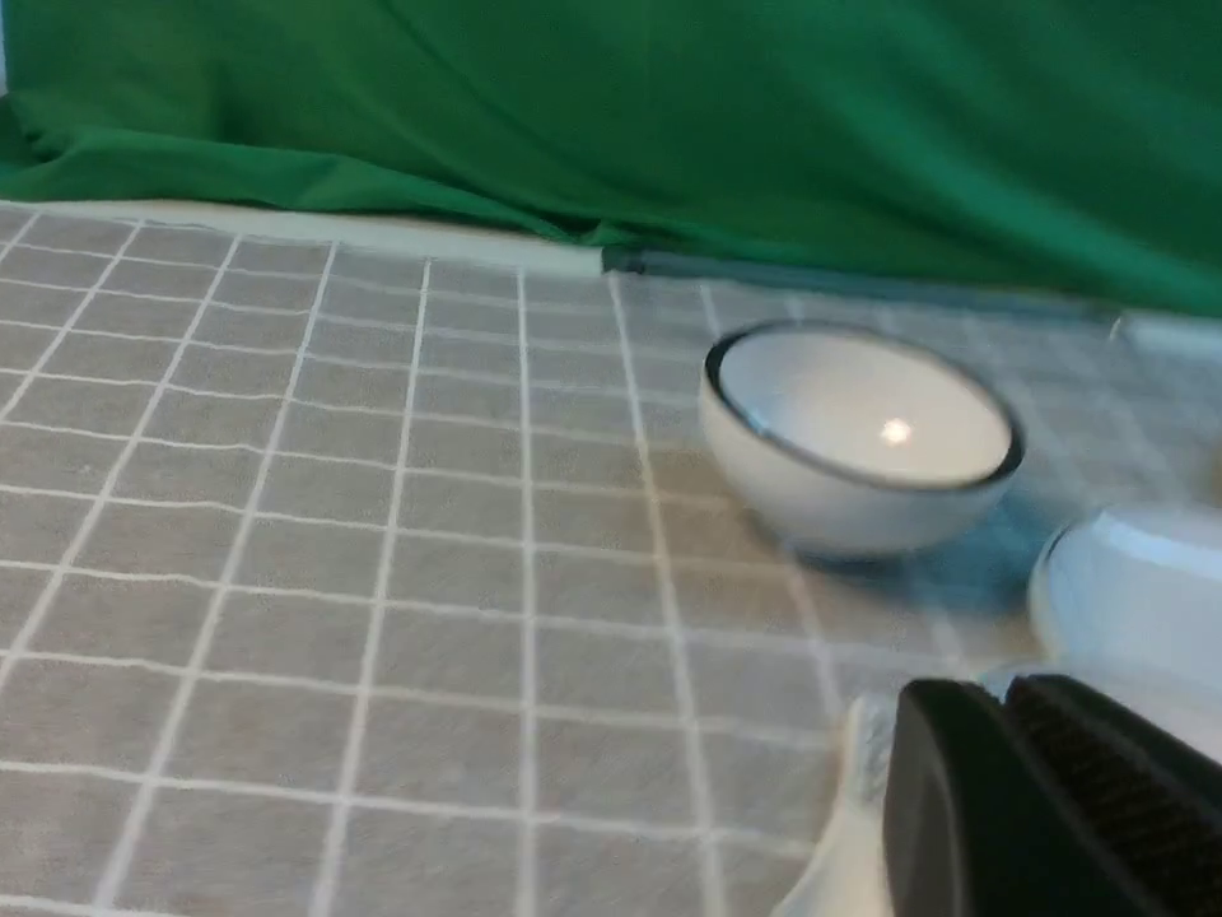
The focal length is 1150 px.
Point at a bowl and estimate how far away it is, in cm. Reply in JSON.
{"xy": [859, 434], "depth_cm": 42.8}
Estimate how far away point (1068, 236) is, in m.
0.640
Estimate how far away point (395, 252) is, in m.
0.571
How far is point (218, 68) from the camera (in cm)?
58.7
